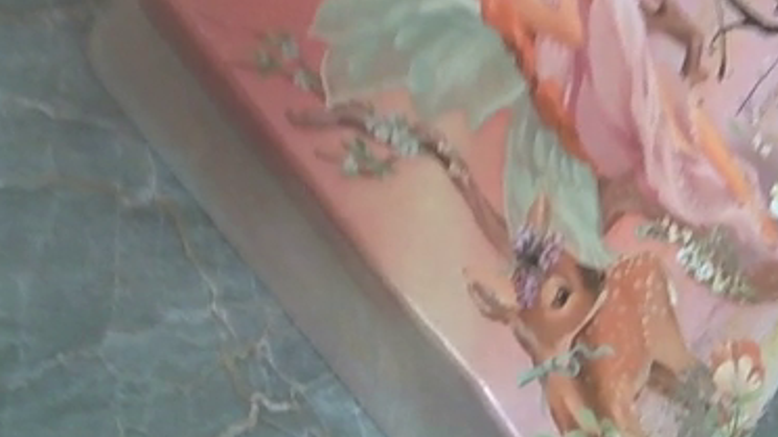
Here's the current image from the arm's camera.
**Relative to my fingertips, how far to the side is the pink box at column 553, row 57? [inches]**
Roughly 1.5 in to the right.

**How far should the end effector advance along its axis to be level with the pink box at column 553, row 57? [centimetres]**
It's 10.4 cm.

